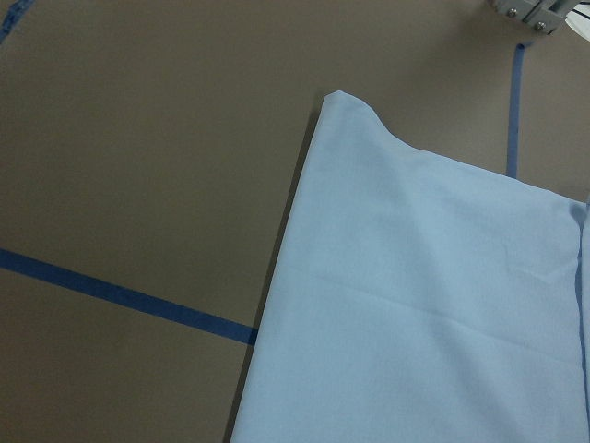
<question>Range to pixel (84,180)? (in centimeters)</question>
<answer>Approximately 26.7 cm.</answer>
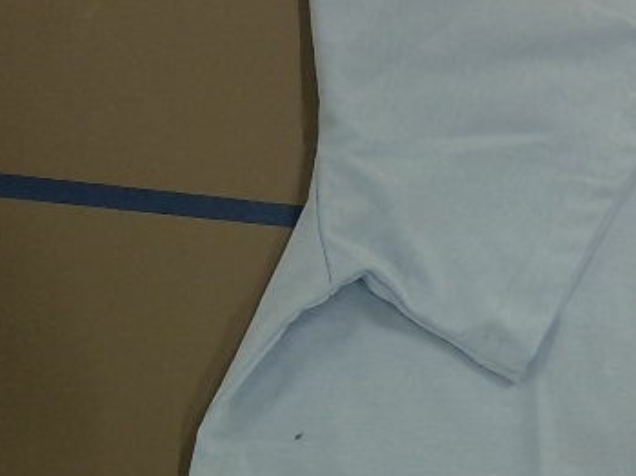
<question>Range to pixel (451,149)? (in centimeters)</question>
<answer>Approximately 37.7 cm.</answer>
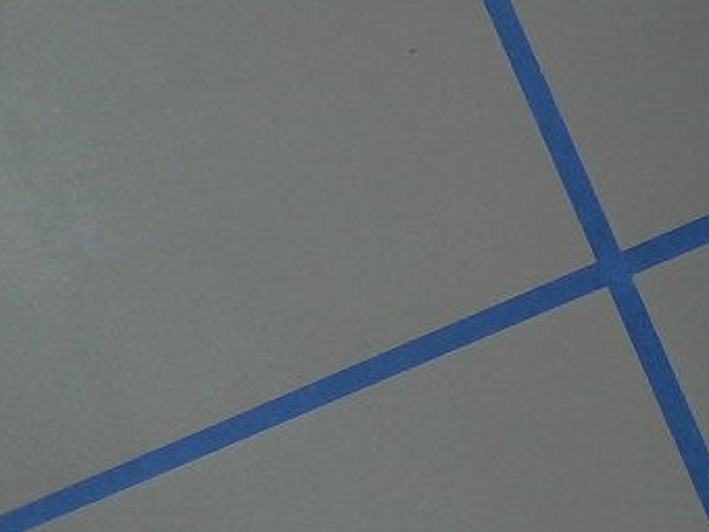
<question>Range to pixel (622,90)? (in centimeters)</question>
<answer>Approximately 37.0 cm.</answer>
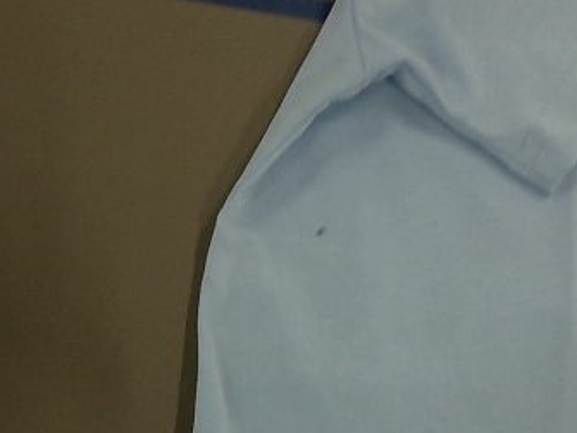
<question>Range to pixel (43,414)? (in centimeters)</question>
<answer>Approximately 26.4 cm.</answer>
